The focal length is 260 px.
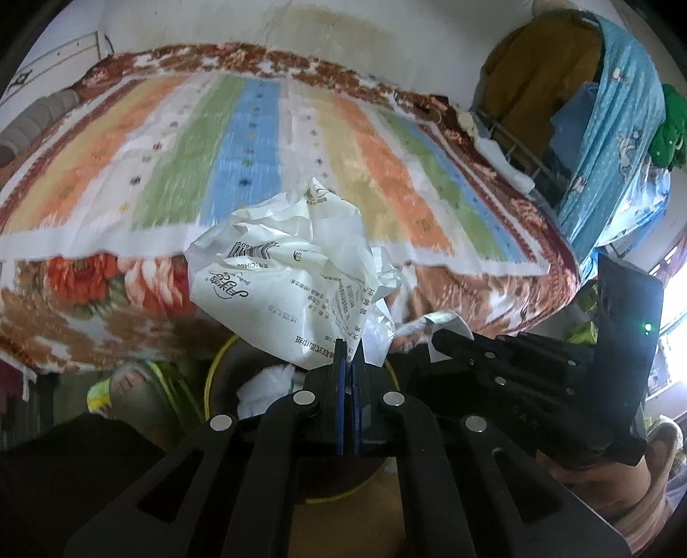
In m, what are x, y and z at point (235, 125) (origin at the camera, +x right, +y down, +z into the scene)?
(-0.248, -0.349, 0.467)

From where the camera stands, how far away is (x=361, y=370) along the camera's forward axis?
99mm

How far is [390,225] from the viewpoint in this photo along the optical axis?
42.1 centimetres

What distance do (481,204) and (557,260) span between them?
1.090 feet

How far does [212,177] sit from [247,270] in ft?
1.03

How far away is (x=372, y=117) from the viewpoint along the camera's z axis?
31.40 inches

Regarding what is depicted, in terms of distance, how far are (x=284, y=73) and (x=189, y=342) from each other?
41.40 inches

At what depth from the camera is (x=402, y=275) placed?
0.38m

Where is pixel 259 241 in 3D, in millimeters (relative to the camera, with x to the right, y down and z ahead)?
(-50, -24, 143)

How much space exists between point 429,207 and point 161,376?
2.254ft

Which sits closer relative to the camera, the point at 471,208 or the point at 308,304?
the point at 308,304

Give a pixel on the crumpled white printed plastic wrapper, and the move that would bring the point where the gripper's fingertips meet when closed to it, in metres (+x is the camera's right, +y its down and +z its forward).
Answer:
(292, 275), offset (-0.029, -0.039, 0.007)

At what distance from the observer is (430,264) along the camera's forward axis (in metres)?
0.41

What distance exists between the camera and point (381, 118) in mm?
830

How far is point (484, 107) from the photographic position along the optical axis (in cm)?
112.9

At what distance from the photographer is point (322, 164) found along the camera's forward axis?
47.7cm

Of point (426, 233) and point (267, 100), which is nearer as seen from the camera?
point (426, 233)

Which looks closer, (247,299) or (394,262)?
(247,299)
